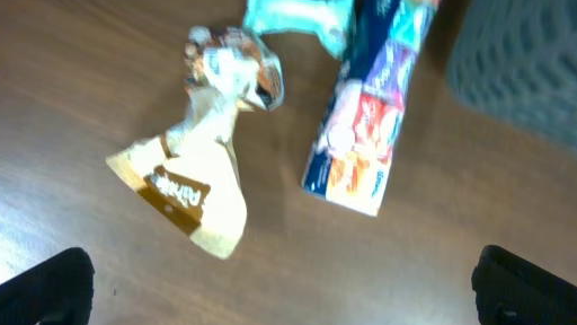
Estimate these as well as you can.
If a robot sorting these two by position mixed up its rule and ordered them left-to-right instead of right-to-left, which comes first, the teal packet seen at (285, 9) or the gold snack packet seen at (177, 166)? The gold snack packet
If the hand sits mid-frame, which side of it, left or right, has more room to spare because of the gold snack packet seen at (177, 166)? Right
Suppose the gripper picks items starting from the bottom of the frame and working up. Which of the gold snack packet seen at (177, 166) or the teal packet seen at (285, 9) does it pick second? The teal packet
